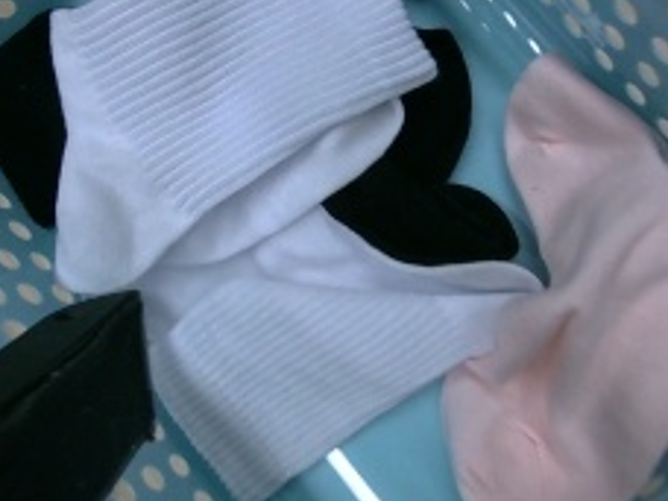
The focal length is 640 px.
Q: Give me the depth of the pink sock @ (613, 329). (Unit: meters) Digits only.
A: 0.173
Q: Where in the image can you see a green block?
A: green block not found
Q: How far away from the viewer does the spot at (522, 101) sit (meters)? Digits only.
A: 0.203
Q: how far away is the spot at (159, 136) from the spot at (525, 19)
(Unit: meters) Digits only.
A: 0.132
